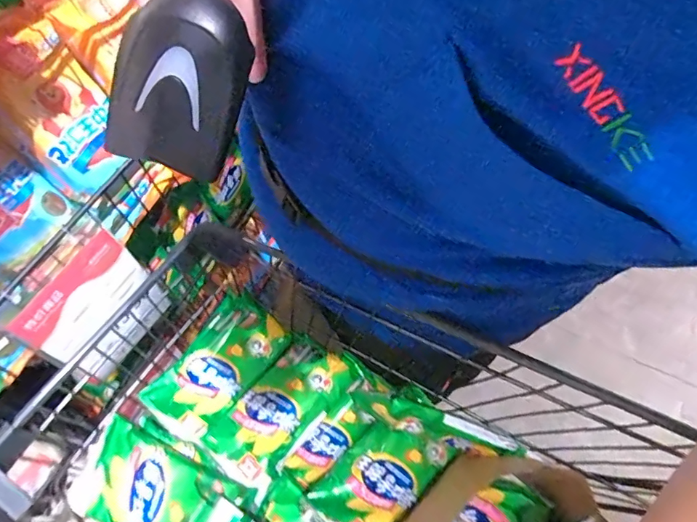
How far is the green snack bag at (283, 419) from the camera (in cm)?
59.3
